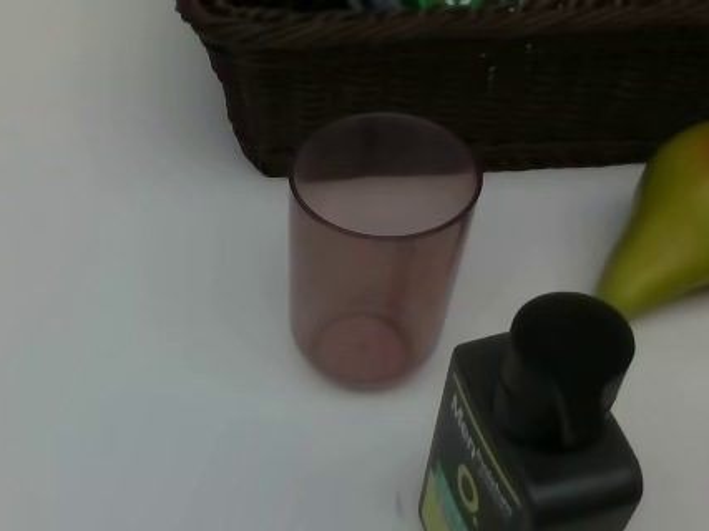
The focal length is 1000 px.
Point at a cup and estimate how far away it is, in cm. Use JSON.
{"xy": [384, 249], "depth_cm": 33.7}
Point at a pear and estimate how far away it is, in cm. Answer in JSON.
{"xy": [679, 218], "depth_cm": 39.9}
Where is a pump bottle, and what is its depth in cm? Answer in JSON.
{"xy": [530, 482], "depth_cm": 26.9}
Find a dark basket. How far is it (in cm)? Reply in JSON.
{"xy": [472, 85], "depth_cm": 42.8}
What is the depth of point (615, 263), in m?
0.416
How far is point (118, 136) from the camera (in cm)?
50.4
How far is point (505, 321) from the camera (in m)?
0.429
